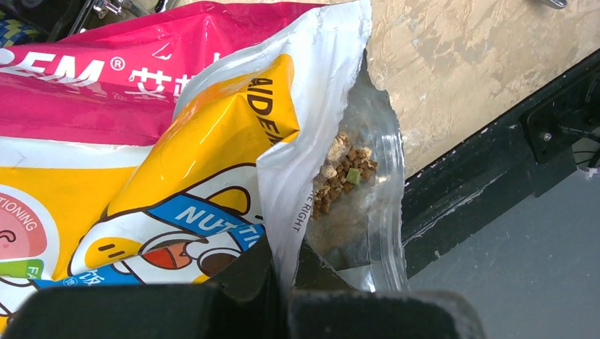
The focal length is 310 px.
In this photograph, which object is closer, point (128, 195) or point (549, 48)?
point (128, 195)

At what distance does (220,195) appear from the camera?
0.12m

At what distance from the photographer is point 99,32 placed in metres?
0.20

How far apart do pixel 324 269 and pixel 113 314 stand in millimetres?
61

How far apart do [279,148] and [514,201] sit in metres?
0.39

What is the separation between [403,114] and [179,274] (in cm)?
26.2

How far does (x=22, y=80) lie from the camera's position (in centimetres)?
17.0

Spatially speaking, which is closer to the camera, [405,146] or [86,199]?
[86,199]

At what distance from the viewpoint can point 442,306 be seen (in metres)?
0.03

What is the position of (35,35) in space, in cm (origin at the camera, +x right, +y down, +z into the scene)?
(-17.4, -8.8, 20.5)

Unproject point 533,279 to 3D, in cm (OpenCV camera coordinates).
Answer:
(32.4, 15.3, 42.0)

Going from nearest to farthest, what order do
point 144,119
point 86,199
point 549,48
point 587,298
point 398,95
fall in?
point 86,199, point 144,119, point 398,95, point 549,48, point 587,298

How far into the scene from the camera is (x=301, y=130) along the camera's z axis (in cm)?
10.2

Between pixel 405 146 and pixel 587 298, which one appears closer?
pixel 405 146

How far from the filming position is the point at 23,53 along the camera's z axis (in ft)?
0.59

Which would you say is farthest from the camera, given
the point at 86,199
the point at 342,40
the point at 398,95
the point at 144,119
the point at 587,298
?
the point at 587,298

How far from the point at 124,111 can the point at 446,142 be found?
30.7cm

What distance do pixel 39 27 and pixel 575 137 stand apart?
0.53m

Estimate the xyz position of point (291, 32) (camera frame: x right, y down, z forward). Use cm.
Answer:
(-0.3, -5.2, 11.8)

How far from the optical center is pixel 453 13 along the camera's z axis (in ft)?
0.99

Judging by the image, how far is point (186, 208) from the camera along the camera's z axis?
122 mm

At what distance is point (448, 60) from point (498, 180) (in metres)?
0.16

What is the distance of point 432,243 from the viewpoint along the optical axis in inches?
14.32
